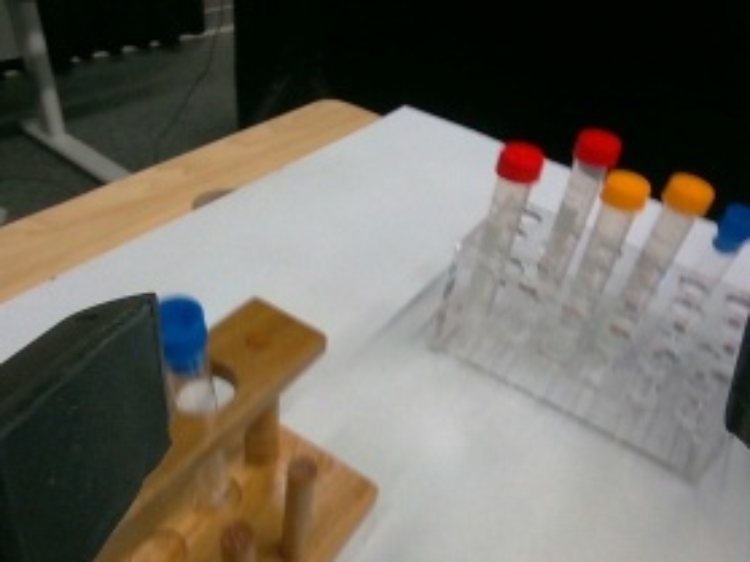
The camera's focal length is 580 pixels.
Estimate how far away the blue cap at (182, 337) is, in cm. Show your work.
True size ≈ 2.0 cm
Opposite edges: (182, 297), (182, 369)
Size in pixels = 369 − 297 = 72 px
Distance = focal length × true size ÷ size in pixels = 580 × 2.0 ÷ 72 = 16.1 cm
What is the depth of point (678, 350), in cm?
26.9
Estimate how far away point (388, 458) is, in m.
0.28
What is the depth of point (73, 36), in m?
1.99
